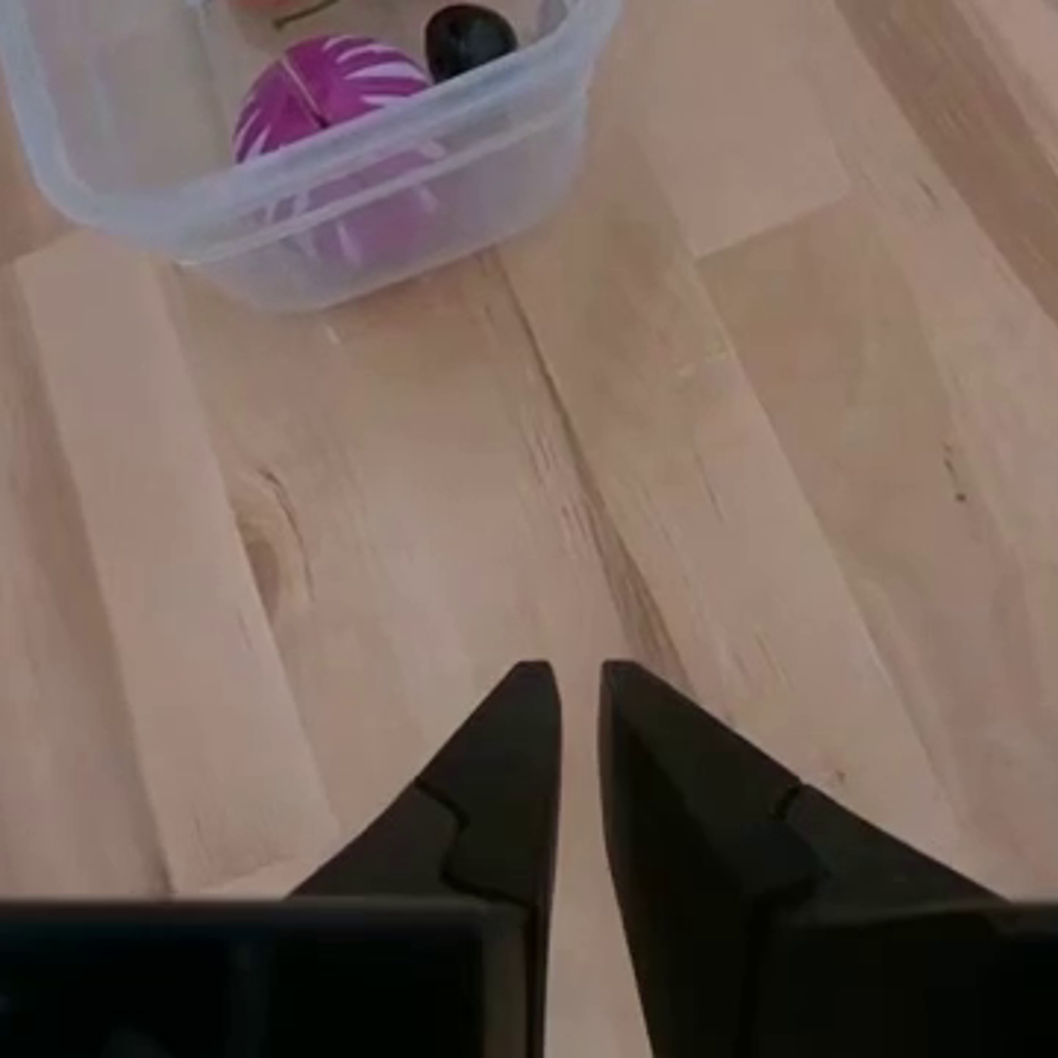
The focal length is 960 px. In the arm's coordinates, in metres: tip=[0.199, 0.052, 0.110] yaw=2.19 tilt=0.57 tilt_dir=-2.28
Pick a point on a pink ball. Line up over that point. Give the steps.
Pink ball: at (339, 77)
Where the gripper would land: (628, 710)
Offset right in the picture ≈ -0.063 m
Offset up in the picture ≈ 0.147 m
Picture right, in the arm's axes = (cos(yaw), sin(yaw)) = (cos(2.19), sin(2.19)) = (-0.580, 0.814)
Picture up, in the arm's axes = (-sin(yaw), cos(yaw)) = (-0.814, -0.580)
Move = offset right · picture right + offset up · picture up = -0.063 · (-0.580, 0.814) + 0.147 · (-0.814, -0.580) = (-0.083, -0.137) m
Target = tip + move = (0.199, 0.052) + (-0.083, -0.137) = (0.116, -0.085) m
Distance to move = √((-0.083)² + (-0.137)²) = 0.160 m
Lined up already (within 0.02 m)? 0.160 ≥ 0.02, so no
